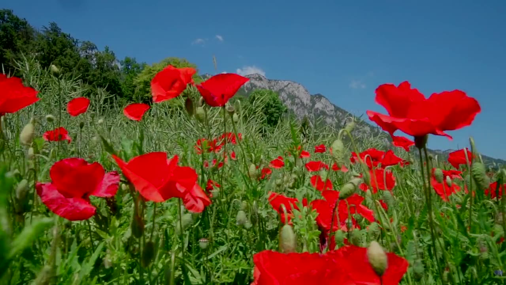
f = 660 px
The distance between the lens and the wilted red petal at (64, 203) is 474 millimetres.
The estimated depth of the red poppy flower at (422, 110) from the camera is 493 millimetres.
Comparing how far the poppy seed pod at (377, 258) and the surface at (92, 185) are from the camera, the nearer is the poppy seed pod at (377, 258).
